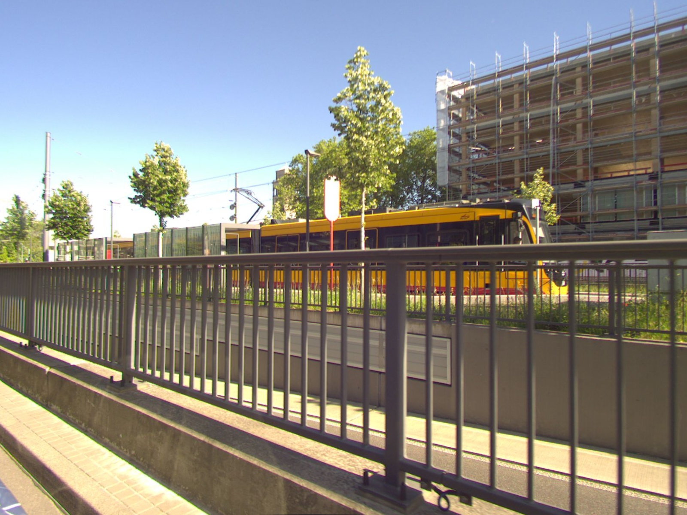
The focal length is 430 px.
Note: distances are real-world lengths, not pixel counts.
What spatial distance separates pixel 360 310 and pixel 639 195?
37858 millimetres

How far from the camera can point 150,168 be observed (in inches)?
631

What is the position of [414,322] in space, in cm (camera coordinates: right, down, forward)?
(131, 118, 807)

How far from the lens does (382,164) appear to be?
1061cm

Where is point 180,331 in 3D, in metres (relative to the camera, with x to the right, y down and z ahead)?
(-5.01, 2.21, 12.82)

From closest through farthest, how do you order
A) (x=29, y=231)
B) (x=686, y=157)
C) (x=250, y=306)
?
(x=250, y=306) < (x=29, y=231) < (x=686, y=157)

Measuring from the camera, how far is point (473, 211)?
1400cm

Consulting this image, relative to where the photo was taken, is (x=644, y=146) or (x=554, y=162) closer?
(x=644, y=146)

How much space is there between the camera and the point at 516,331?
6900 mm

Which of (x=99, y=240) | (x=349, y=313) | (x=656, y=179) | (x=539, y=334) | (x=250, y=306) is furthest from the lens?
(x=656, y=179)

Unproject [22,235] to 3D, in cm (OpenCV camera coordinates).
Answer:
(-2240, -147, 2852)

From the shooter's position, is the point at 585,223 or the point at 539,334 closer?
the point at 539,334

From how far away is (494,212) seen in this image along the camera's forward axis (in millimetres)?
13655

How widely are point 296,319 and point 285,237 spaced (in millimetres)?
9739

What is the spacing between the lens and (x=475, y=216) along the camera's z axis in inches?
547

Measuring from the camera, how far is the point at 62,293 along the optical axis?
13.8 ft

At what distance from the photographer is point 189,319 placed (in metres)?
12.5

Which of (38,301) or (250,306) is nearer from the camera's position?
(38,301)

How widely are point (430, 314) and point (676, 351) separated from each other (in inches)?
137

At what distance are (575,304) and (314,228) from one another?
11289 mm

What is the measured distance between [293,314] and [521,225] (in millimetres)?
7401

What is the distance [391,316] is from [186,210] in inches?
441

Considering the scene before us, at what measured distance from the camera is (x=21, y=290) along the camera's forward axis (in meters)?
4.90
